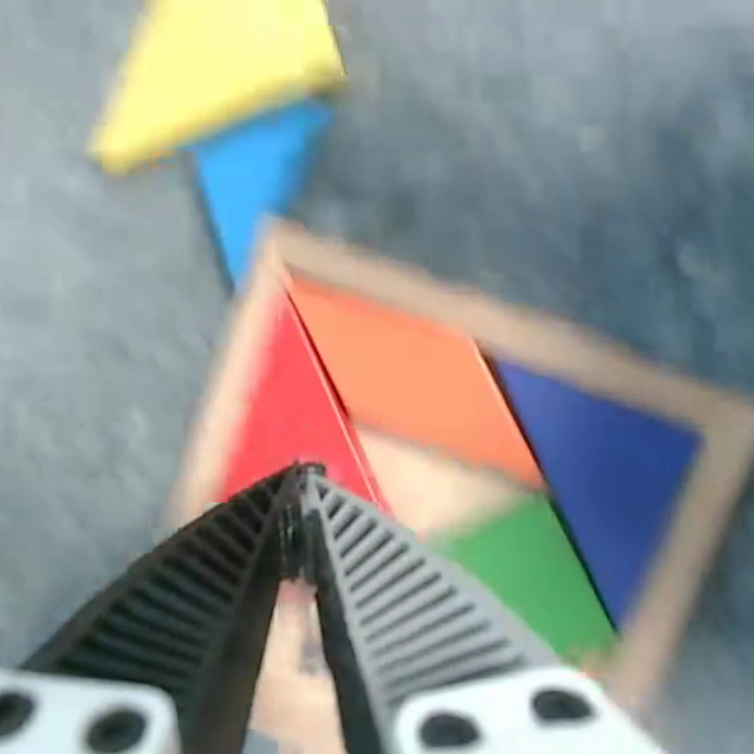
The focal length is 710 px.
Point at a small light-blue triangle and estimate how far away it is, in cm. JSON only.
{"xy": [258, 176], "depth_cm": 18.7}
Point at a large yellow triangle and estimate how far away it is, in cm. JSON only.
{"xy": [220, 71], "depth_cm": 18.6}
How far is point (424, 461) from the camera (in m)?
0.182
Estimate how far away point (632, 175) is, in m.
0.169
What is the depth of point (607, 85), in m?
0.169
